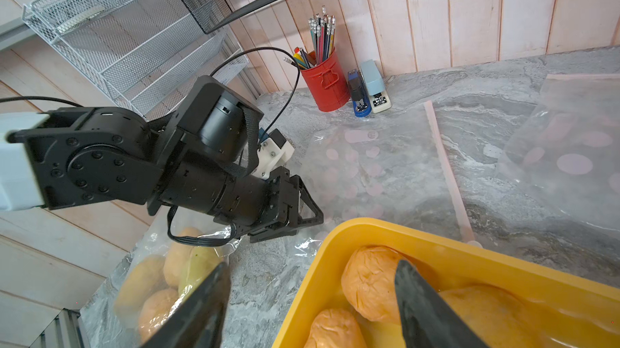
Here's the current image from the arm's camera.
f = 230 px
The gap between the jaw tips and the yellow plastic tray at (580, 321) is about 23.7 centimetres.
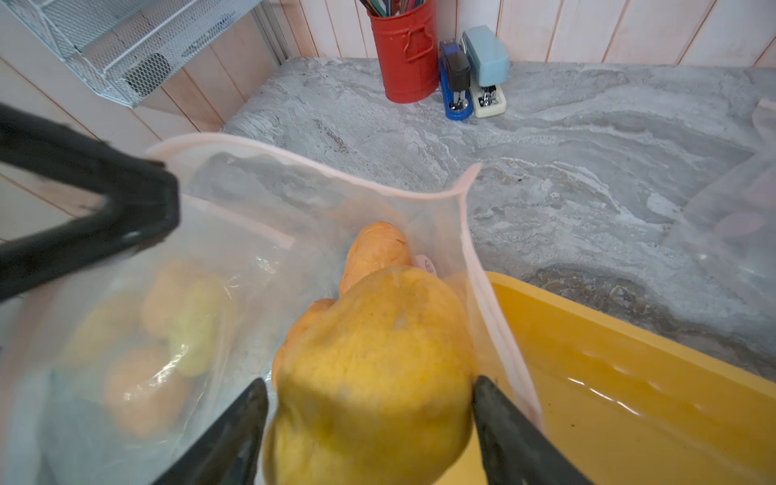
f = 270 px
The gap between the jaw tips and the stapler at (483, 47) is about 42.3 centimetres.
